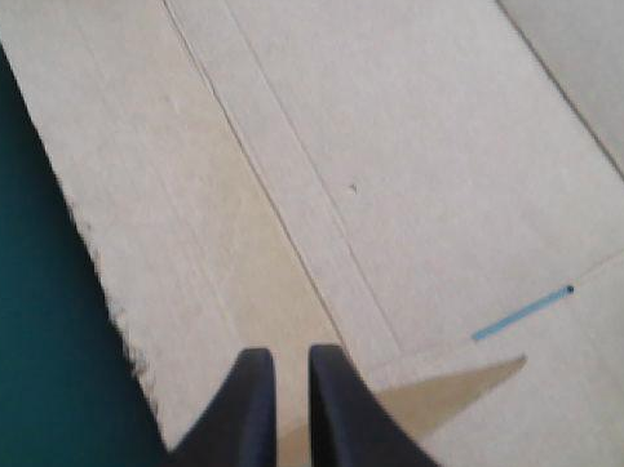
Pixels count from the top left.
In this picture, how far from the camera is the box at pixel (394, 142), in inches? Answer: Close to 13.3 in.
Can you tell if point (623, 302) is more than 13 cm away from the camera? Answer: yes
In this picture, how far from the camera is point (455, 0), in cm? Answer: Somewhere near 37.7 cm.
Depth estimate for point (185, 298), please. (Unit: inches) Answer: It's about 10.3 in away.
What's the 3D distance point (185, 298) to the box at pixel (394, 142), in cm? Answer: Straight line: 14.3 cm.
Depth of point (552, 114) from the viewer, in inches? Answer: Approximately 14.0 in.
